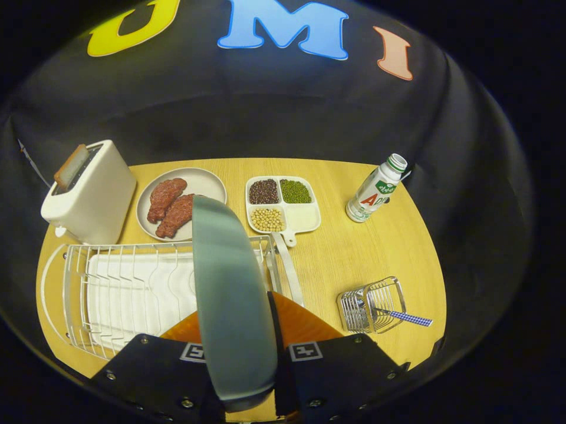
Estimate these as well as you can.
closer to camera (point <412, 252> vs point <293, 150>) = Point <412, 252>
point <151, 190> z-depth = 364 mm
point <415, 179> camera distance = 736 mm
